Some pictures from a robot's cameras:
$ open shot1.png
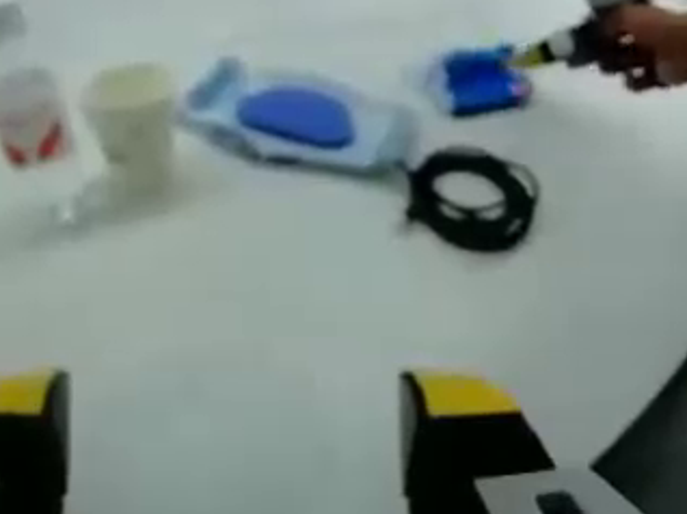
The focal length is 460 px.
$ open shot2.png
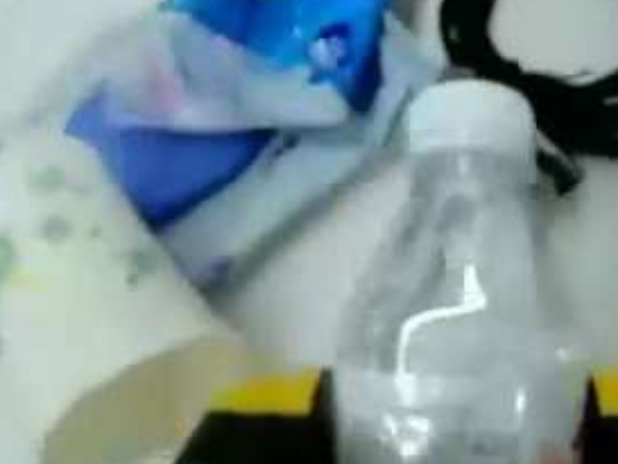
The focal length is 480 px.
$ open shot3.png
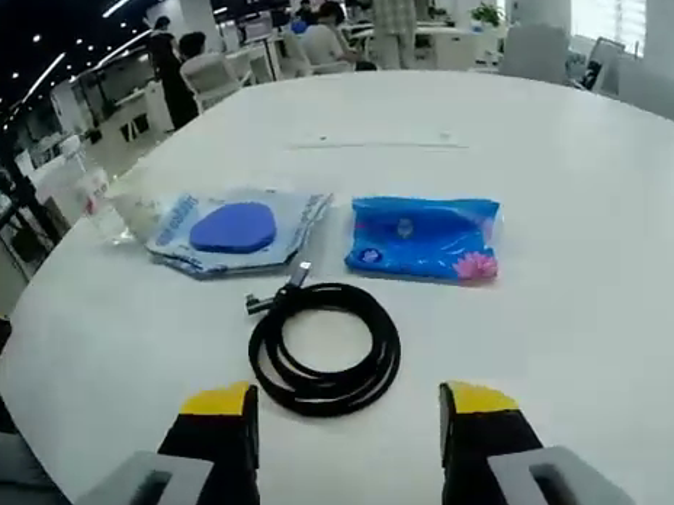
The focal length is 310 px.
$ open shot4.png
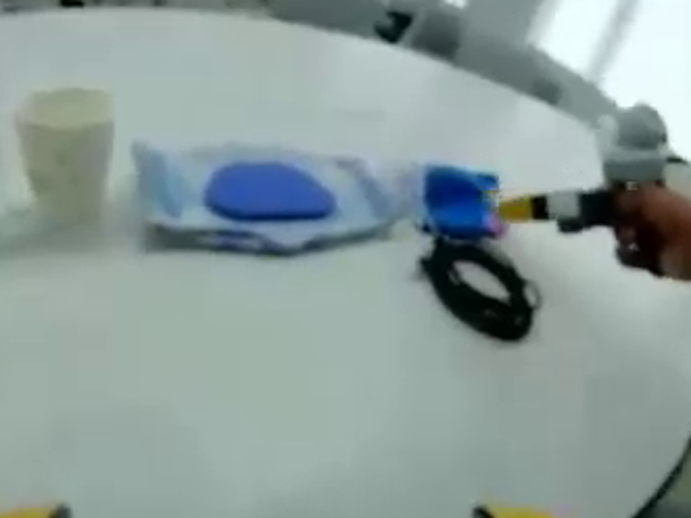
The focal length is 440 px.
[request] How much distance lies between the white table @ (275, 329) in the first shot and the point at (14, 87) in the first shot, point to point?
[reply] 0.220m
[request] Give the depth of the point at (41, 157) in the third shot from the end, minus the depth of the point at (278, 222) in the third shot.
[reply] -0.195m
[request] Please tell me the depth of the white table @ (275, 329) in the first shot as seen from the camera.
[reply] 0.272m
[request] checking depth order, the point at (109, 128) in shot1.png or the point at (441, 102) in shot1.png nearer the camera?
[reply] the point at (109, 128) in shot1.png
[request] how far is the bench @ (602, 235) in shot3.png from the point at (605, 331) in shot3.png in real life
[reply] 0.131m
